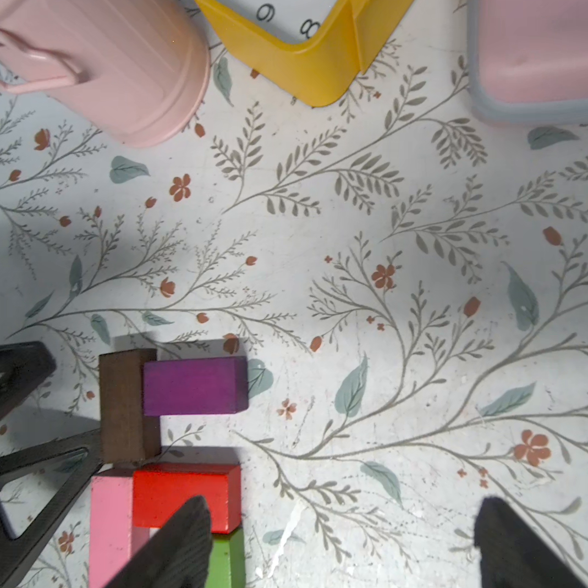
Find the distance between the brown block seen at (128, 428) and the camera. Roughly is fine. Don't use digits.
twenty-one centimetres
The purple block seen at (186, 385) length? Roughly is fine. Don't use digits.
six centimetres
Where along the depth axis is the green cube seen at (227, 577), counting from the camera? Roughly is fine. Don't use digits.
nineteen centimetres
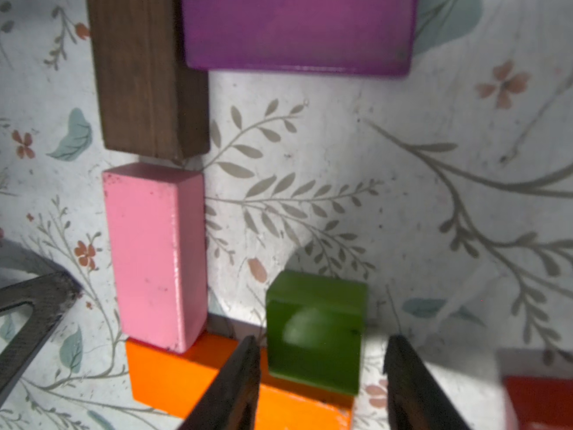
Find the distance between the pink block seen at (152, 195) and the camera. Roughly is fine. Don't use digits.
nine centimetres
Where along the depth axis is the orange bar seen at (303, 415), counting from the camera? Roughly is fine. Don't use digits.
ten centimetres
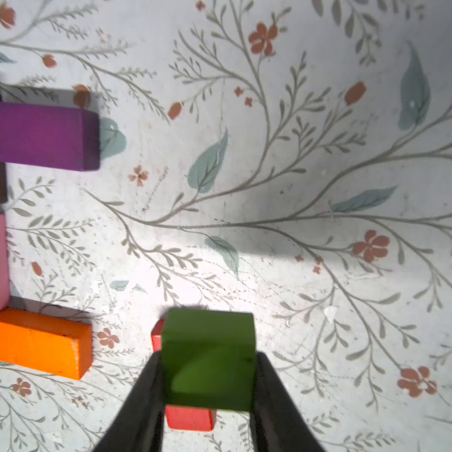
Find the distance between the small green cube seen at (208, 339) and the camera. Roughly is fine. Don't use digits.
eight centimetres
Where along the depth axis is the red block seen at (186, 418), counting from the camera? Roughly is fine. Don't use digits.
fifteen centimetres
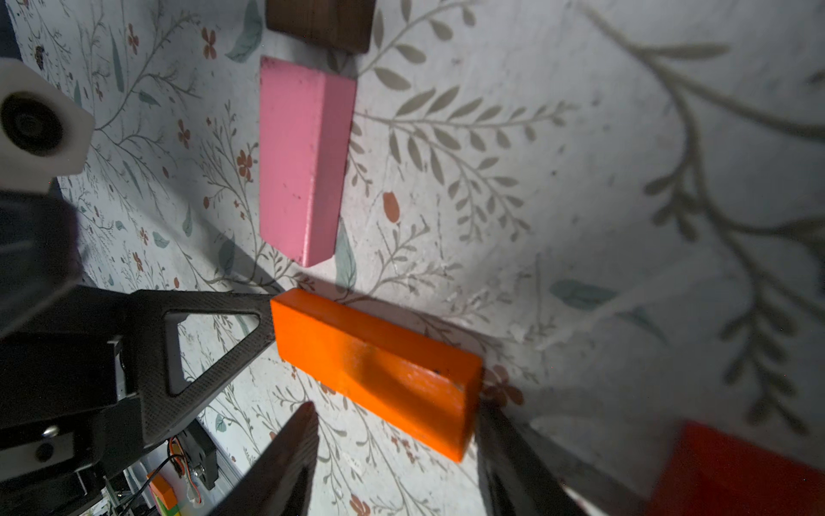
Find the distance between the pink block seen at (307, 99) and the camera. Roughly is fine. Don't use digits.
eight centimetres
Where along the depth axis is the brown block seen at (333, 24), counting from the camera? Roughly is fine. Don't use digits.
seven centimetres
